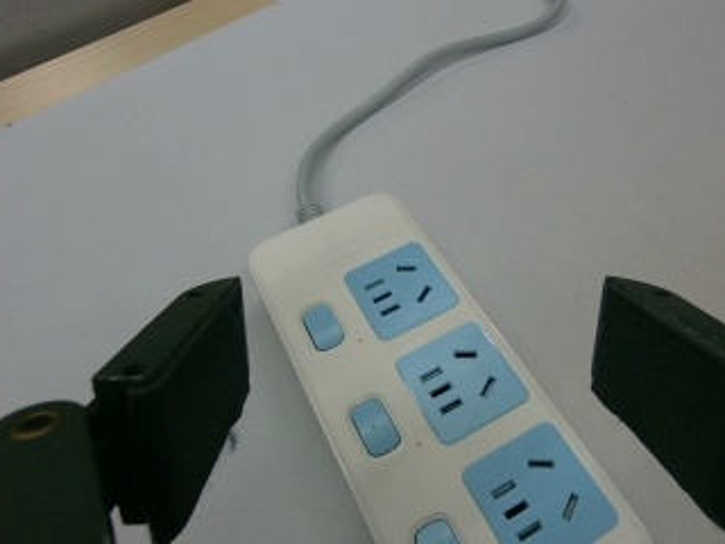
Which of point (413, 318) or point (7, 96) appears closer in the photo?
point (413, 318)

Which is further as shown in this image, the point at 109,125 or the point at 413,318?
the point at 109,125

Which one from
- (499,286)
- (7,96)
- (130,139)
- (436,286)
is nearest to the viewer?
(436,286)

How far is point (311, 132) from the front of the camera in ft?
0.96

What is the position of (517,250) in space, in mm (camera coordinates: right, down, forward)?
(74, -10, 232)

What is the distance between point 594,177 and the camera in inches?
10.03

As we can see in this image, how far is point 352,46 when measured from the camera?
341 mm

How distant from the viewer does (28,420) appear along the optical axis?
0.07 m

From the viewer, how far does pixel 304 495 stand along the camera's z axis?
18.0cm

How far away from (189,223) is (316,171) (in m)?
0.07

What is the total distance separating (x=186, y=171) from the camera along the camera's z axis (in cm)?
28.3

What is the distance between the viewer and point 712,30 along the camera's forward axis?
32.2 centimetres

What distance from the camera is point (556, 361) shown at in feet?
0.66

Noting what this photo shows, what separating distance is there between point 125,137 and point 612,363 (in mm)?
303

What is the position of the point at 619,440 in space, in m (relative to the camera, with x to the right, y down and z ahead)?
(0.097, 0.063, 0.180)

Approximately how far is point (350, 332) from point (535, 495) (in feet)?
0.27

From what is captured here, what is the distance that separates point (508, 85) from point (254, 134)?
0.16 m

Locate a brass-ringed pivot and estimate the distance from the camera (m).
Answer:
(35, 427), 0.066 m
